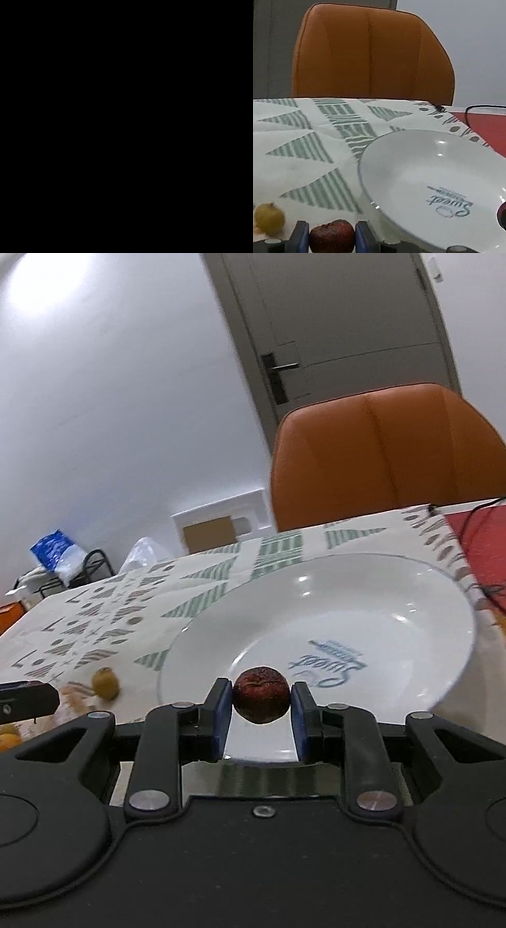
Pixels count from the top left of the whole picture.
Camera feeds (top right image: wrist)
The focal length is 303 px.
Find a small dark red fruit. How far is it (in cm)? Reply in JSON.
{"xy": [332, 239], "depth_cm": 12.8}
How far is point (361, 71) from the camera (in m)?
0.754
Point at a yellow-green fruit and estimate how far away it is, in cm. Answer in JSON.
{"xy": [269, 217], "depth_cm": 23.6}
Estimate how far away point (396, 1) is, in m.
1.550
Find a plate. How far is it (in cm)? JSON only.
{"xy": [418, 178], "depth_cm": 32.7}
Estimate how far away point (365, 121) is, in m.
0.432
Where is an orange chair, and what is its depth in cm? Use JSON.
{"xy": [371, 56], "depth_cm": 76.4}
